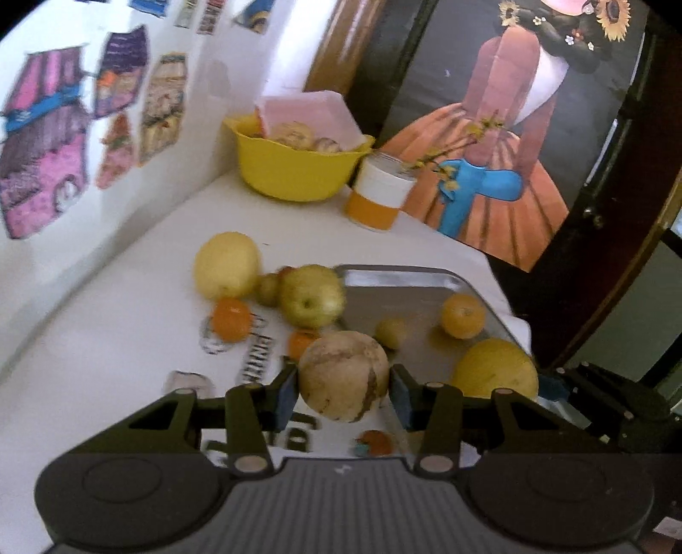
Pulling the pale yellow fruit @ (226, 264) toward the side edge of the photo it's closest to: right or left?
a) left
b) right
a
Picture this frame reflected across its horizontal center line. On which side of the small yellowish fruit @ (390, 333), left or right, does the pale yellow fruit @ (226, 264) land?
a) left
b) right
a
